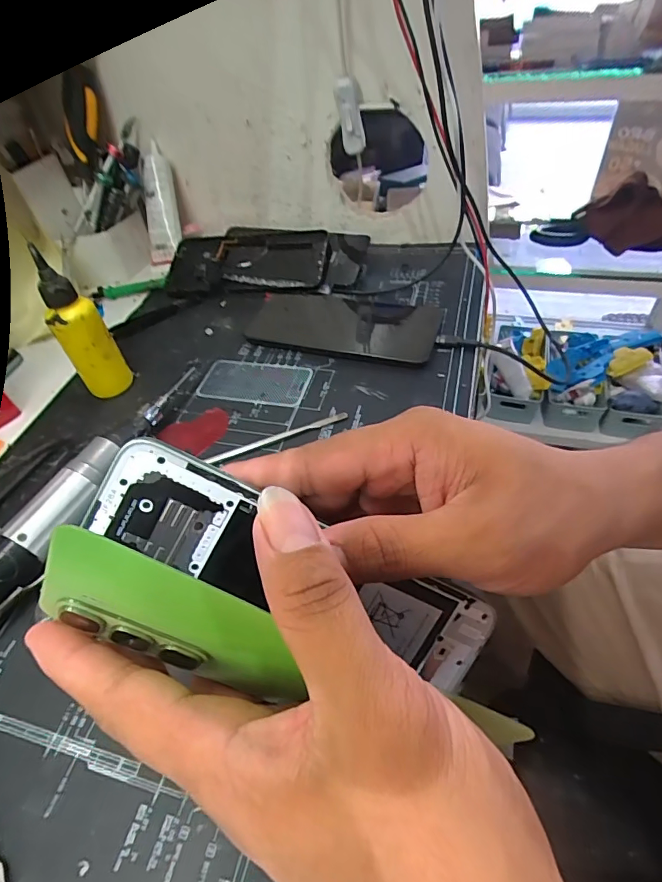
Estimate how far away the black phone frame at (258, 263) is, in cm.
47.6
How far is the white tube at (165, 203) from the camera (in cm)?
48.8
